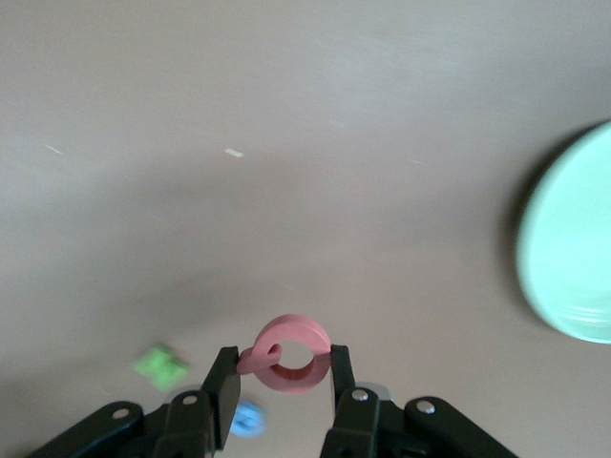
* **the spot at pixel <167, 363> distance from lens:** 13 inches
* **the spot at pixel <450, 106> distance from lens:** 11 inches
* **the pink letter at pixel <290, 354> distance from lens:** 13 inches
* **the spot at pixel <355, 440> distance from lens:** 3 inches
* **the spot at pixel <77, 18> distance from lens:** 10 inches
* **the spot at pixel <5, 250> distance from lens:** 12 inches
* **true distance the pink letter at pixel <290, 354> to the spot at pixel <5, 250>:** 10 inches
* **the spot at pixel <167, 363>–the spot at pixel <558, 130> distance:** 15 inches
